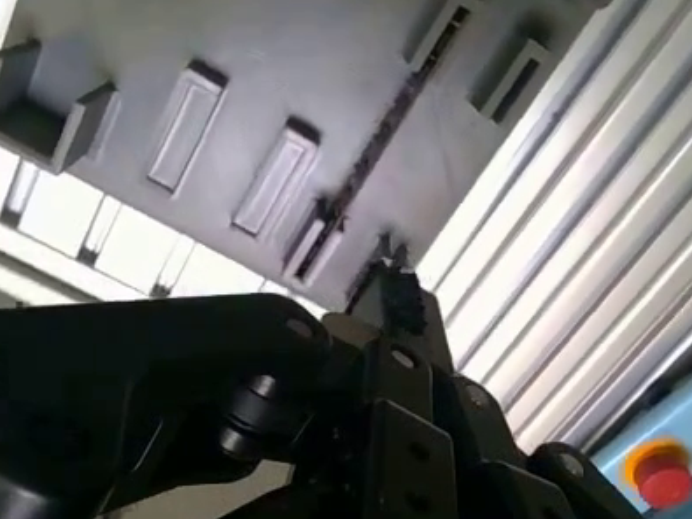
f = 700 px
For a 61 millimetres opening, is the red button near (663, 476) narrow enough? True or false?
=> True
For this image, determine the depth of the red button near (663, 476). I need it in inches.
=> Around 14.3 inches.
